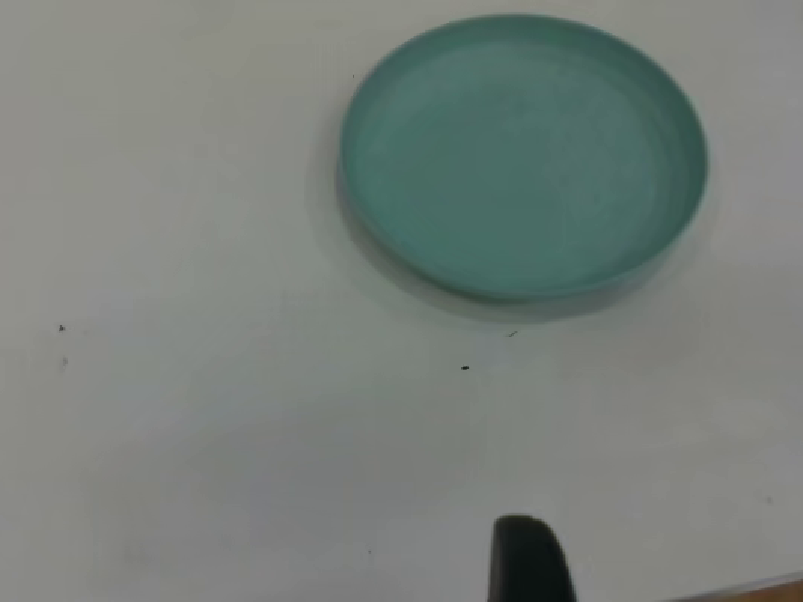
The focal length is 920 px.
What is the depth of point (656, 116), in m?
0.52
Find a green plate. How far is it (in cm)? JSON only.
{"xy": [525, 158], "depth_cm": 51.9}
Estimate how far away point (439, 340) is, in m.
0.48
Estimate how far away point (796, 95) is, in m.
0.54
